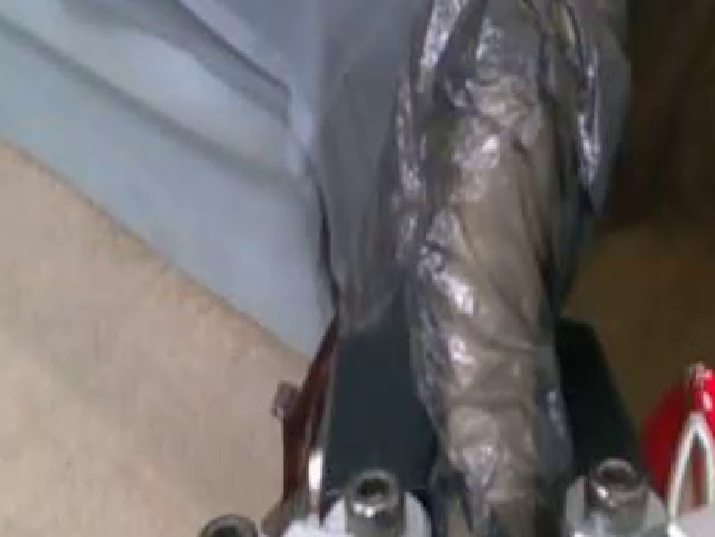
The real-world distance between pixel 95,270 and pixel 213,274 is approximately 0.125 m.
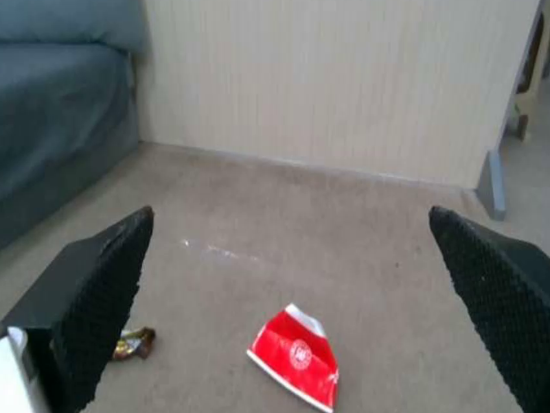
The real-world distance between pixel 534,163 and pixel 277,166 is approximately 0.967 m.
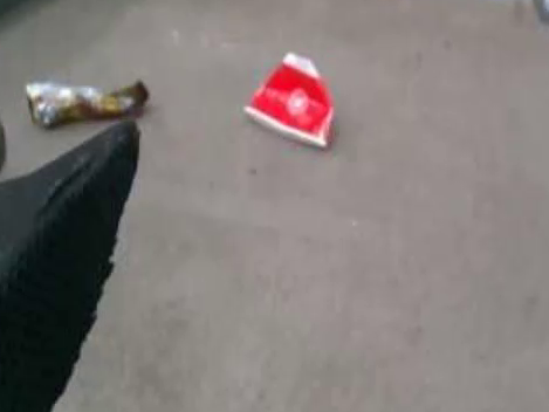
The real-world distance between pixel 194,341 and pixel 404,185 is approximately 0.365 m.
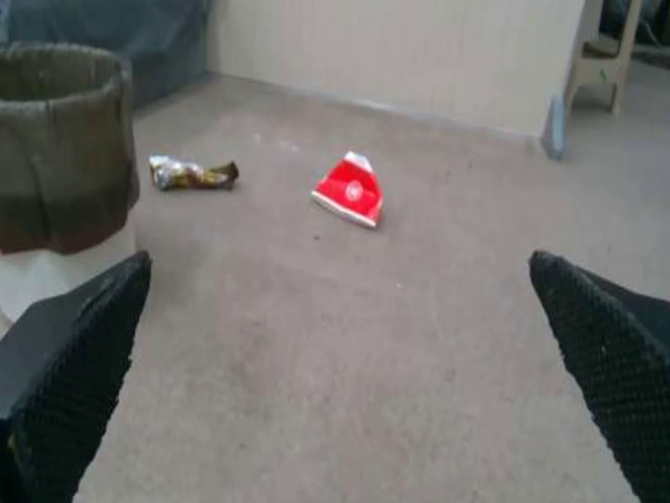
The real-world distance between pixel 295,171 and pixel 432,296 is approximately 0.454 m.
